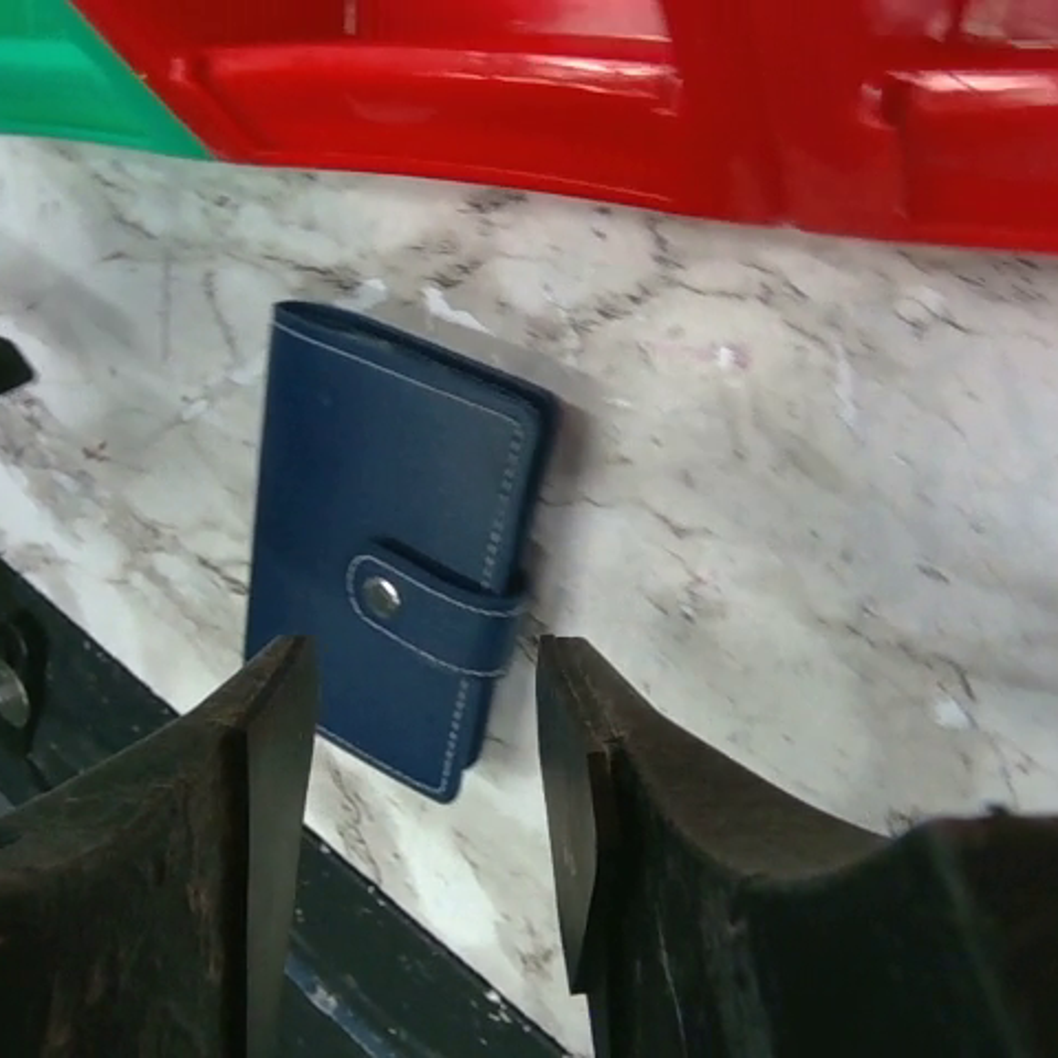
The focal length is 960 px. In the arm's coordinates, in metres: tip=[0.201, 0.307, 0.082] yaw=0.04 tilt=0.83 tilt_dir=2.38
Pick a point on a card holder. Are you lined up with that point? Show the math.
Card holder: at (408, 435)
Going straight down, the gripper lands at: (636, 540)
Error right in the picture ≈ -0.044 m
Error up in the picture ≈ 0.021 m
Picture right, in the arm's axes = (cos(yaw), sin(yaw)) = (cos(0.04), sin(0.04)) = (0.999, 0.040)
Picture up, in the arm's axes = (-sin(yaw), cos(yaw)) = (-0.040, 0.999)
Move = error right × picture right + error up × picture up = -0.044 × (0.999, 0.040) + 0.021 × (-0.040, 0.999) = (-0.045, 0.019) m
New position = tip + move = (0.201, 0.307) + (-0.045, 0.019) = (0.156, 0.326) m
Distance to move = √((-0.045)² + 0.019²) = 0.049 m
Lined up (within 0.02 m)? 0.049 ≥ 0.02, so no
